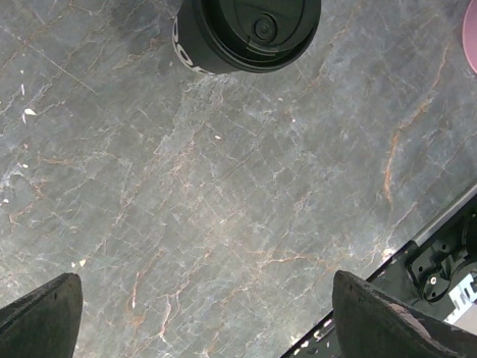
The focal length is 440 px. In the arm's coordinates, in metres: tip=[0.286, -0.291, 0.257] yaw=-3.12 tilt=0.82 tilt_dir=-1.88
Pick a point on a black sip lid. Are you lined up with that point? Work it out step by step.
Black sip lid: at (262, 11)
Where the gripper would land if it went straight down: (114, 213)
Error right in the picture ≈ 0.078 m
Error up in the picture ≈ 0.133 m
Picture right, in the arm's axes = (cos(yaw), sin(yaw)) = (cos(-3.12), sin(-3.12)) = (-1.000, -0.022)
Picture up, in the arm's axes = (-sin(yaw), cos(yaw)) = (0.022, -1.000)
Move = error right * picture right + error up * picture up = 0.078 * (-1.000, -0.022) + 0.133 * (0.022, -1.000) = (-0.075, -0.135) m
New position = tip + move = (0.286, -0.291) + (-0.075, -0.135) = (0.211, -0.426) m
Distance to move = sqrt((-0.075)^2 + (-0.135)^2) = 0.154 m
Lined up (within 0.02 m)? 0.154 >= 0.02, so no
